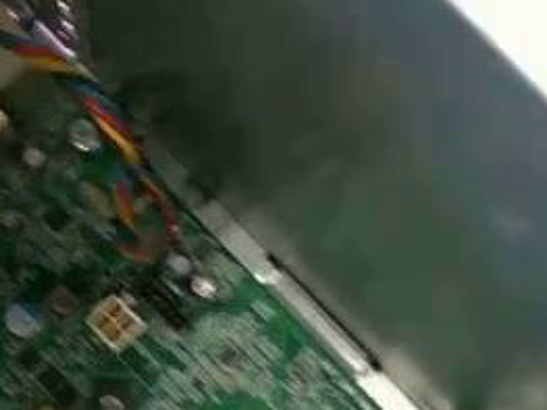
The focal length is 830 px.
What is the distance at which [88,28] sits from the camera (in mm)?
192

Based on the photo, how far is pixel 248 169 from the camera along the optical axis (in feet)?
0.59

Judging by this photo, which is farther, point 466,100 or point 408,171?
point 408,171

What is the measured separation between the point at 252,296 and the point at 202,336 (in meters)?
0.02

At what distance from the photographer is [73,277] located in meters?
0.21

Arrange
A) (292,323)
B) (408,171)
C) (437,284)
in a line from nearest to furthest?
(408,171)
(437,284)
(292,323)

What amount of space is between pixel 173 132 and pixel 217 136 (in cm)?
3.1

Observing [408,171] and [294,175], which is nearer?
[408,171]

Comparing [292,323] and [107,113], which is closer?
[107,113]

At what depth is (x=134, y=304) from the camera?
0.679 ft

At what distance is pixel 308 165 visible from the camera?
0.15 meters

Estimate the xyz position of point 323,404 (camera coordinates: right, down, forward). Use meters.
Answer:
(0.013, 0.053, 0.215)

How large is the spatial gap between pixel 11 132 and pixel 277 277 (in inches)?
3.16

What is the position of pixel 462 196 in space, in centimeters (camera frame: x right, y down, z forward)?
(2.4, -0.1, 11.0)

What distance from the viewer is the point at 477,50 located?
0.08 m

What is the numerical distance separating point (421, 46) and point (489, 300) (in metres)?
0.05

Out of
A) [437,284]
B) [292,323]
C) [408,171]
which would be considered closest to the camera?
[408,171]

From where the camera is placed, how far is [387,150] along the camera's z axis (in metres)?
0.12

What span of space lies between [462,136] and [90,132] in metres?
0.14

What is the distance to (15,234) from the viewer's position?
20.9 cm

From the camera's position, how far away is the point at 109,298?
0.673ft

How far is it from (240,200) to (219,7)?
0.09 meters

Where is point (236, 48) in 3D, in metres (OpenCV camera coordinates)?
(-0.006, -0.025, 0.133)
